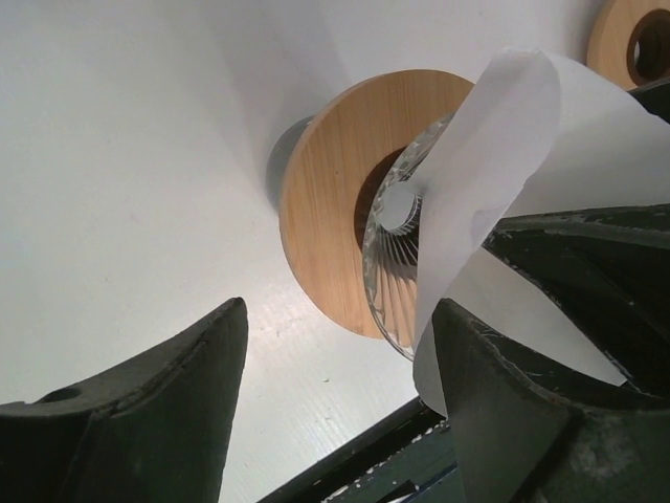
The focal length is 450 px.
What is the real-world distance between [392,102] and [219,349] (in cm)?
11.8

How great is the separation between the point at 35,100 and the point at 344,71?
189 millimetres

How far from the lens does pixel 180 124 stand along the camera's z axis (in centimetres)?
28.6

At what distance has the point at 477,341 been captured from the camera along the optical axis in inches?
4.02

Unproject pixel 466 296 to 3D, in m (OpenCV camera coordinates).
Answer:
(0.047, 0.016, 0.159)

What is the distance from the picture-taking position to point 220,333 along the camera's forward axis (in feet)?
0.382

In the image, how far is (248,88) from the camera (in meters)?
0.293

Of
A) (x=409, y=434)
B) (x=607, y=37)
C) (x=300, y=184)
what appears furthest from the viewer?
(x=409, y=434)

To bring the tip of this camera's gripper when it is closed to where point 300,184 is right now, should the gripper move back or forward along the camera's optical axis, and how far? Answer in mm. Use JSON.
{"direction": "forward", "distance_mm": 26}

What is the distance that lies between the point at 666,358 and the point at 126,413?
0.145 meters

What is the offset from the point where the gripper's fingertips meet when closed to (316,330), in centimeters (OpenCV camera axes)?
(-1.6, 4.5, 21.0)

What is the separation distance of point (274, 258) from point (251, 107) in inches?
4.17

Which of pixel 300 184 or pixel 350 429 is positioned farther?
pixel 350 429

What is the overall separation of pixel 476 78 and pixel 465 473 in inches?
12.21

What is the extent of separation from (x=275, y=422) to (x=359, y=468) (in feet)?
0.342

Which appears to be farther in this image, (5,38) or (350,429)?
(350,429)

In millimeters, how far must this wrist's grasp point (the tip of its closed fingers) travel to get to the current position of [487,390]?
65

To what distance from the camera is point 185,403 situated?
92 mm

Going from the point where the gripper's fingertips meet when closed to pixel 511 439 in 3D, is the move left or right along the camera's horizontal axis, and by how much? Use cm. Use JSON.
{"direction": "right", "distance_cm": 3.0}

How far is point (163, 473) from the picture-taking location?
0.081 m

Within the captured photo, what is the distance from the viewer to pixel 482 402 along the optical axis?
9.7 centimetres

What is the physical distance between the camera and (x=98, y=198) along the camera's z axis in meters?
0.282

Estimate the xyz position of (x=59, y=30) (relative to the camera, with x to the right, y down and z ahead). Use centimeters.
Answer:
(-15.4, -12.3, 25.3)

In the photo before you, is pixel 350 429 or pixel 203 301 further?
pixel 350 429

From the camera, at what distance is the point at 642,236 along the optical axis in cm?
11.5

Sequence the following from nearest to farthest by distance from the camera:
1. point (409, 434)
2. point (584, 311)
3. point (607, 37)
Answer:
1. point (584, 311)
2. point (607, 37)
3. point (409, 434)

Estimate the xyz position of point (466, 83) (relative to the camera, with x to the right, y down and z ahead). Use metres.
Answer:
(0.055, -0.071, 0.188)
